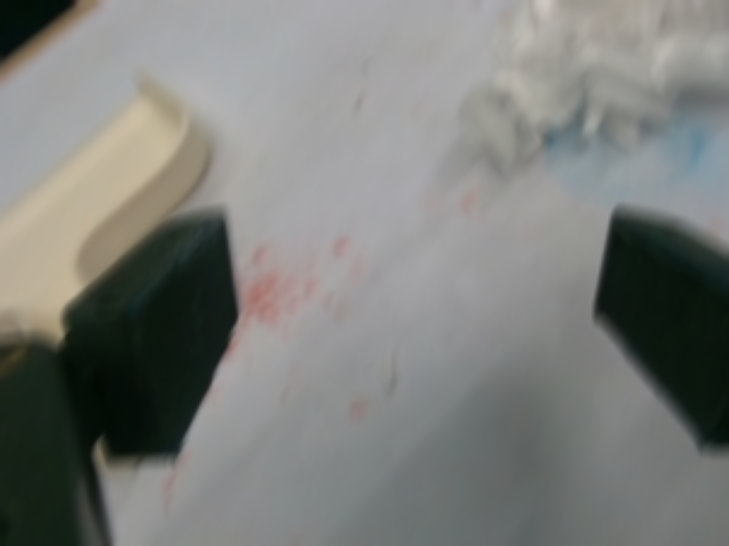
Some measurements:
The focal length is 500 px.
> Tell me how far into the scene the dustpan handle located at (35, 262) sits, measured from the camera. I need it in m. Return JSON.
{"result_m": 0.230}
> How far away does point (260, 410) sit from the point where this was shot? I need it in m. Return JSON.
{"result_m": 0.151}
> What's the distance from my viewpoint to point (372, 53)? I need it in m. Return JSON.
{"result_m": 0.225}
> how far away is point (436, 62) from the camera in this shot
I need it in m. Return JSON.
{"result_m": 0.206}
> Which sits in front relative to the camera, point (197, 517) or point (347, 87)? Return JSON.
{"result": "point (197, 517)"}
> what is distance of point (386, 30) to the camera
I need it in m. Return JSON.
{"result_m": 0.230}
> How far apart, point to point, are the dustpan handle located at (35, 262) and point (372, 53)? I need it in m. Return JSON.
{"result_m": 0.179}
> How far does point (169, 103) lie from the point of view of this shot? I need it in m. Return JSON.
{"result_m": 0.234}
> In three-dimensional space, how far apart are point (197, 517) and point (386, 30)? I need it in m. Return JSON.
{"result_m": 0.211}
